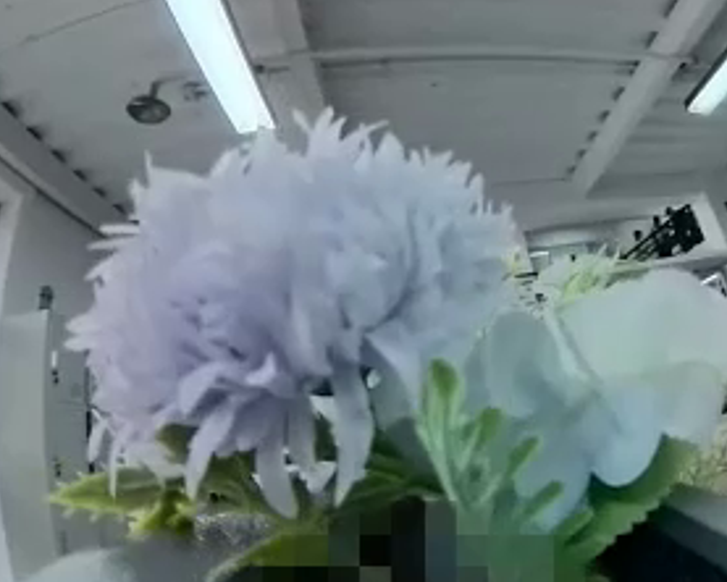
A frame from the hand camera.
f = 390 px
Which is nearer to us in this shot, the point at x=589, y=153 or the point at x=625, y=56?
the point at x=625, y=56
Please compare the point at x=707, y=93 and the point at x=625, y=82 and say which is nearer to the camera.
the point at x=707, y=93
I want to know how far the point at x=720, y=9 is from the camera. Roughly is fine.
1.3m
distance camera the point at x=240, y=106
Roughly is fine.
1.8m
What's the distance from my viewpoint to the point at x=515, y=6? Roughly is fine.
1.6m
